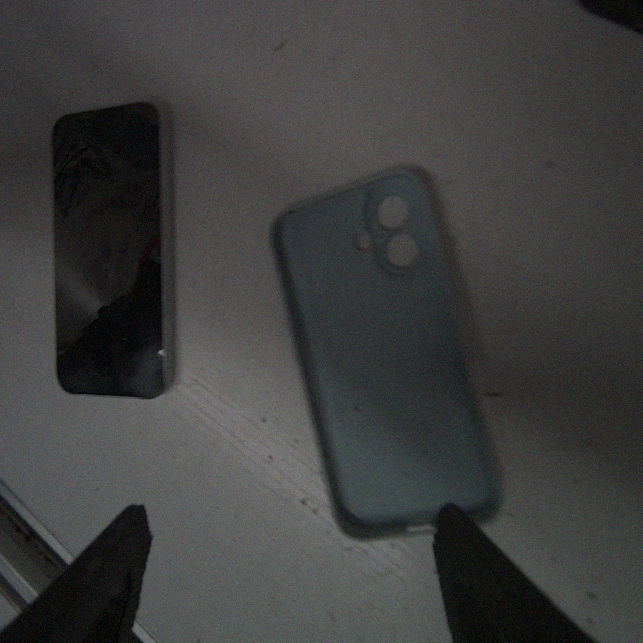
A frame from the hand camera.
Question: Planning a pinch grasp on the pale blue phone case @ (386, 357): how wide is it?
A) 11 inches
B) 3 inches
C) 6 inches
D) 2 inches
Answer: B) 3 inches

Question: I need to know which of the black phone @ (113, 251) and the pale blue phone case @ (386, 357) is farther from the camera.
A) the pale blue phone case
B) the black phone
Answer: B) the black phone

